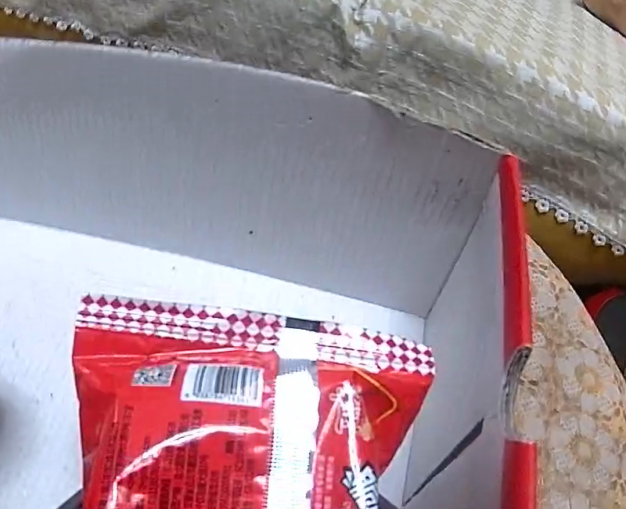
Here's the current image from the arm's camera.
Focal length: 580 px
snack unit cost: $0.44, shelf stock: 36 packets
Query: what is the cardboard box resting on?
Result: it's on a surface with a beige floral pattern.
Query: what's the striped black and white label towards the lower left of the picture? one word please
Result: barcode
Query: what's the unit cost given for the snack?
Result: the unit cost is $0.44.
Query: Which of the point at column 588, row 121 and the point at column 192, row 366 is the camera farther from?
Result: The point at column 588, row 121.
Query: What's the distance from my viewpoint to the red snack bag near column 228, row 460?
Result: ~11.7 centimetres.
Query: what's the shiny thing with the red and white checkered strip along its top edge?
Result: it's a red snack packet, seen from the back.
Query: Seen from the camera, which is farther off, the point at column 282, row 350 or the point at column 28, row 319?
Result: The point at column 28, row 319.
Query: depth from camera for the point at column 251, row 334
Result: ~13.8 centimetres.
